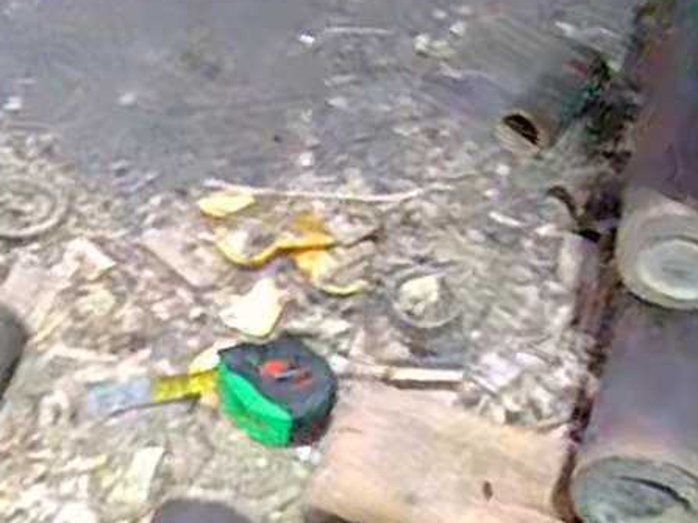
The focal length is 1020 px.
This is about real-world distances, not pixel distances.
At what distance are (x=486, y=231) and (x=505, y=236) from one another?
0.055 feet

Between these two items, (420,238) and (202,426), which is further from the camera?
(420,238)

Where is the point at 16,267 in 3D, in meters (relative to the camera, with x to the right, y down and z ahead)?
(-0.258, 0.005, 0.770)

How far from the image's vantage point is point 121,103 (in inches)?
36.55

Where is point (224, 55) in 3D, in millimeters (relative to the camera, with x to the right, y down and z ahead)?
(-124, -205, 1007)

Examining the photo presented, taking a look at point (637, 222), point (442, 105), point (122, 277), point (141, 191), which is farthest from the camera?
point (442, 105)

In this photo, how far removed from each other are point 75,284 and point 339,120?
0.300m

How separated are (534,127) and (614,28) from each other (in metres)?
0.183

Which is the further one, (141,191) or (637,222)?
(141,191)

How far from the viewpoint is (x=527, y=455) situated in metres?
0.687

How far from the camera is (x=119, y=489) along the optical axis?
0.668 metres

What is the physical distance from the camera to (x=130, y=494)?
0.667 metres

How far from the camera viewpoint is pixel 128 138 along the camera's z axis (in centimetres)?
90.6

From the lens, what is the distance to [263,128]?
92.4 cm

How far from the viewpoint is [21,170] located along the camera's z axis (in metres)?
0.847

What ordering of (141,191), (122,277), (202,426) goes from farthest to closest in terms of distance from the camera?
1. (141,191)
2. (122,277)
3. (202,426)

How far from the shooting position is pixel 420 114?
962 millimetres

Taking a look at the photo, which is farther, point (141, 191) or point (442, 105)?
point (442, 105)

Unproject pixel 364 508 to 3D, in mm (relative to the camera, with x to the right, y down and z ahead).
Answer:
(10, 156, 647)

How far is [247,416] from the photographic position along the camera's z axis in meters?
0.716

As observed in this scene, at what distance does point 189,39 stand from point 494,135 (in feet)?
1.003

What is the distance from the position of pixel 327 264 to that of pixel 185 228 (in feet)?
0.409

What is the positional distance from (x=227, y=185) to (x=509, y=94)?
0.965 feet
